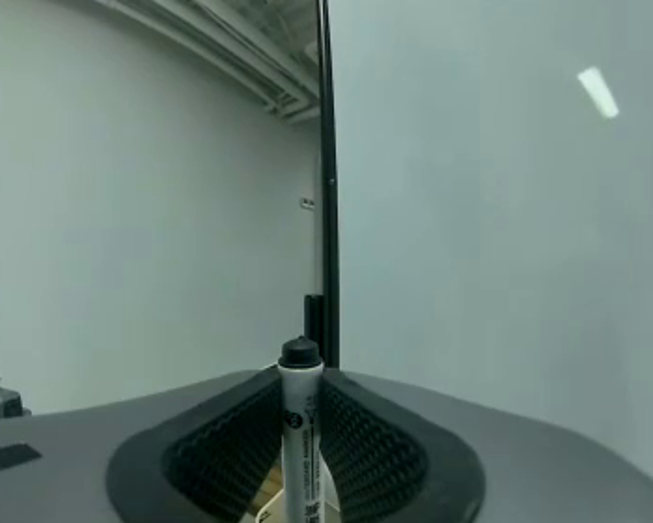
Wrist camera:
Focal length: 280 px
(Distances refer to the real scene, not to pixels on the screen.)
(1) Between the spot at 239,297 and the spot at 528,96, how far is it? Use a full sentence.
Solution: The 3D distance between the spot at 528,96 and the spot at 239,297 comes to 1.88 m.
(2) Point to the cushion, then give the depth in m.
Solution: I'd need a view that shows the cushion, and this one doesn't.
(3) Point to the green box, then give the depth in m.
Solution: This image doesn't seem to have a green box in it.
